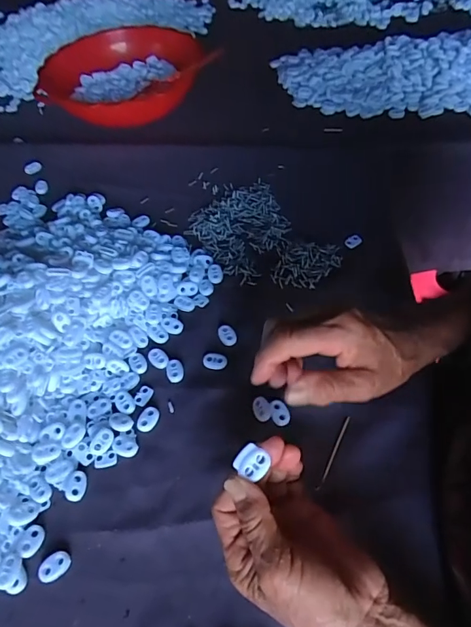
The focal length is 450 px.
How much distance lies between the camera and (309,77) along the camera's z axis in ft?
2.321

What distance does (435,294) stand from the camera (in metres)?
1.043

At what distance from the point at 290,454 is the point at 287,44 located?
2.800 ft

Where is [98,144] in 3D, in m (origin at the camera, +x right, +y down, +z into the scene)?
(-0.192, -0.238, 0.628)

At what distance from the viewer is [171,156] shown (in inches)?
23.46

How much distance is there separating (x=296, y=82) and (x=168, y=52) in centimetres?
21.0

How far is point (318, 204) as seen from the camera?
0.712 m

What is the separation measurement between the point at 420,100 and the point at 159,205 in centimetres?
42.2

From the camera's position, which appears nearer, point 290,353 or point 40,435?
point 290,353

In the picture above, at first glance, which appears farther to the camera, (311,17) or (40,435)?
(311,17)

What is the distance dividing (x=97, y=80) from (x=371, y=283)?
576mm

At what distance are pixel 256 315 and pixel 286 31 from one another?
712 millimetres

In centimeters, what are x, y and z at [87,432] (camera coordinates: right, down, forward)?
(-12.5, 10.0, 37.8)

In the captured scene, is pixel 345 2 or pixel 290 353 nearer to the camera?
pixel 290 353

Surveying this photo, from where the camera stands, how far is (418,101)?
656mm

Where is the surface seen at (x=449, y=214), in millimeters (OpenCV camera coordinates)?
(349, -162, 731)

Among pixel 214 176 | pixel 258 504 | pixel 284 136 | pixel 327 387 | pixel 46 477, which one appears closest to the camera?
pixel 258 504

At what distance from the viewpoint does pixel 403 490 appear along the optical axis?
338 millimetres

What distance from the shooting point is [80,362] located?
1.329 ft

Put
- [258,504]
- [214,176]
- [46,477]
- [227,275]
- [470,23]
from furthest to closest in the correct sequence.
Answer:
[470,23], [214,176], [227,275], [46,477], [258,504]

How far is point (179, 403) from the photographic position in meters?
0.395

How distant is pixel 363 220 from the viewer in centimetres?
74.6

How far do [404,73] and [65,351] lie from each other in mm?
637
